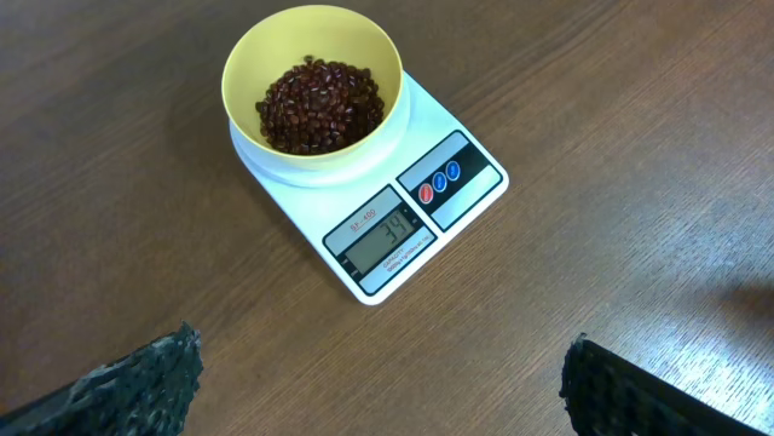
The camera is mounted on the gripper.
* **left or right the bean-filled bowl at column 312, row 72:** Left.
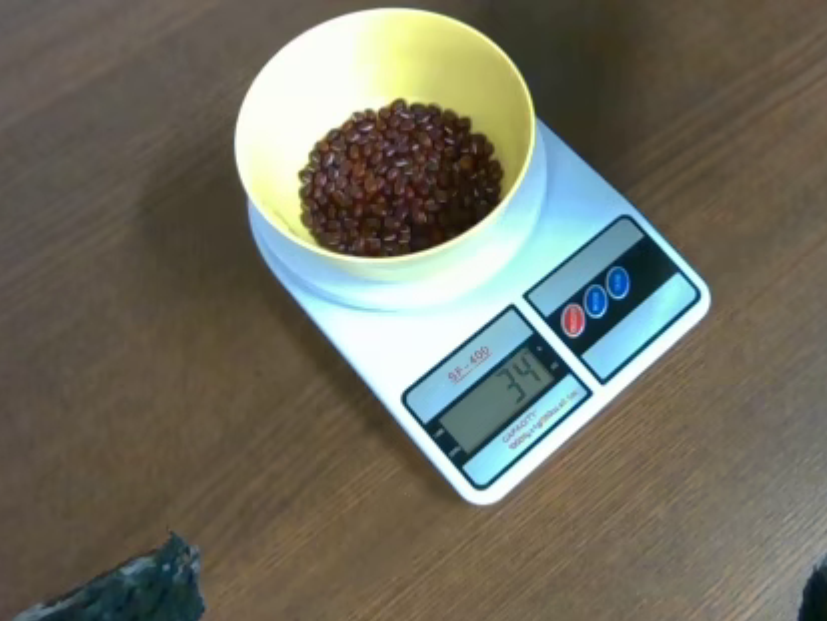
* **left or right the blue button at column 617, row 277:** Right.
